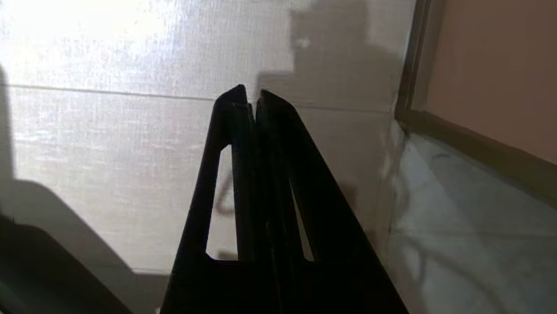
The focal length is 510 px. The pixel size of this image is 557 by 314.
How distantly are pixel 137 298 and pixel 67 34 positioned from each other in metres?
0.302

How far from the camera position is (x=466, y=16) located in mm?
441

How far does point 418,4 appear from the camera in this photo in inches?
19.93

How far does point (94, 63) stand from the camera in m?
0.493

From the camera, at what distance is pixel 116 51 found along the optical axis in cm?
49.3

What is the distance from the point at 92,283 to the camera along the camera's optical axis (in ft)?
1.836

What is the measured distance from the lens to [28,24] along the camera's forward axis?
47.5 cm

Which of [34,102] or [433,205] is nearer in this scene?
[34,102]

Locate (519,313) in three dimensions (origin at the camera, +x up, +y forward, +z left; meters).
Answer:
(-0.180, 0.638, -0.277)

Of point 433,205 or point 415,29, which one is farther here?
point 433,205

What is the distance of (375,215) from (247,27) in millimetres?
245

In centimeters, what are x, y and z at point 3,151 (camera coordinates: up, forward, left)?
(0.5, 50.7, 29.2)

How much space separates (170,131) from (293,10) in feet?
0.578

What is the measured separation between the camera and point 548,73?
1.112ft

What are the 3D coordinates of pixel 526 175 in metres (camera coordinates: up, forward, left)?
(-0.010, 0.340, -0.154)

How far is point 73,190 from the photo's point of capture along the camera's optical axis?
527 millimetres

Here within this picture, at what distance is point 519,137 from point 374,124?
0.193 m

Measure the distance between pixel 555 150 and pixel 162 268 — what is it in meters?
0.401

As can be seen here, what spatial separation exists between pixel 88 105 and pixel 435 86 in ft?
1.118

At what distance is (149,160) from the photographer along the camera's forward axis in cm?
52.7

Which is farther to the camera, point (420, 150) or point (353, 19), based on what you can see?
point (420, 150)
